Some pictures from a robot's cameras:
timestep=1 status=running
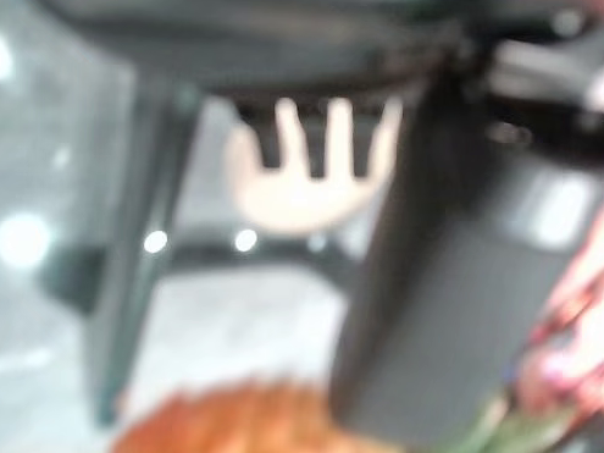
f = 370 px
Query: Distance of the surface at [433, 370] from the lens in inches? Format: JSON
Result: {"result_in": 3.1}
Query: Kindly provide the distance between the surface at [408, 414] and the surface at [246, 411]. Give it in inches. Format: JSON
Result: {"result_in": 2.5}
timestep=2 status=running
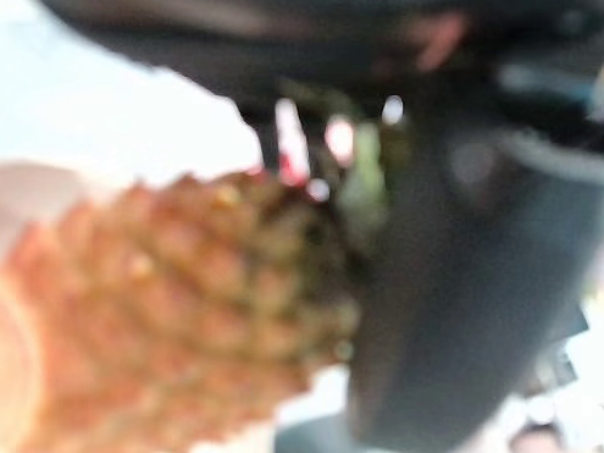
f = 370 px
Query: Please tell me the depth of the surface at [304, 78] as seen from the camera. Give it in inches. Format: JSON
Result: {"result_in": 2.7}
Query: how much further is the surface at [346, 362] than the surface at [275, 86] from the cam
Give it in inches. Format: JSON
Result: {"result_in": 1.0}
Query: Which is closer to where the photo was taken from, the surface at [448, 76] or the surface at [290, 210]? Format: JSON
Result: {"result": "surface at [448, 76]"}
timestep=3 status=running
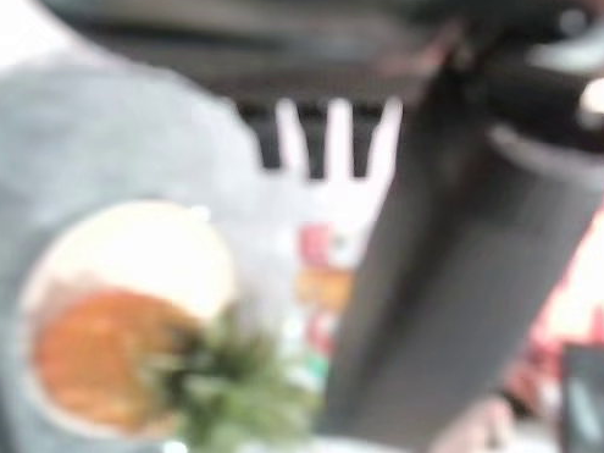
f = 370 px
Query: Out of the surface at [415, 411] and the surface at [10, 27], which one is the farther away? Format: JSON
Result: {"result": "surface at [10, 27]"}
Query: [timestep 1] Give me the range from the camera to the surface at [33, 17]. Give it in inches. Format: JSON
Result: {"result_in": 8.5}
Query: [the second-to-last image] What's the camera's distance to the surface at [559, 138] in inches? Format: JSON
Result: {"result_in": 2.3}
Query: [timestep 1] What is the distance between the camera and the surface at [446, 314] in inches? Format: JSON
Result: {"result_in": 2.6}
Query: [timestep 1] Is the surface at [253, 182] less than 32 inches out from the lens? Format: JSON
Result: {"result": true}
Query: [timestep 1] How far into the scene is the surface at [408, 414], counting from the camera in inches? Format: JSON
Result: {"result_in": 3.8}
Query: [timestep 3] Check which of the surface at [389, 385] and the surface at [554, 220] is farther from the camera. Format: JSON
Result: {"result": "surface at [389, 385]"}
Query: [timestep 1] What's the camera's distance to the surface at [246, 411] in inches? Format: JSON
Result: {"result_in": 5.3}
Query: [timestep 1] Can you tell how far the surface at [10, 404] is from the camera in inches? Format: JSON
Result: {"result_in": 15.8}
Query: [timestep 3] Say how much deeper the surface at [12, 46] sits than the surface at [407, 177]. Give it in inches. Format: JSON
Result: {"result_in": 7.0}
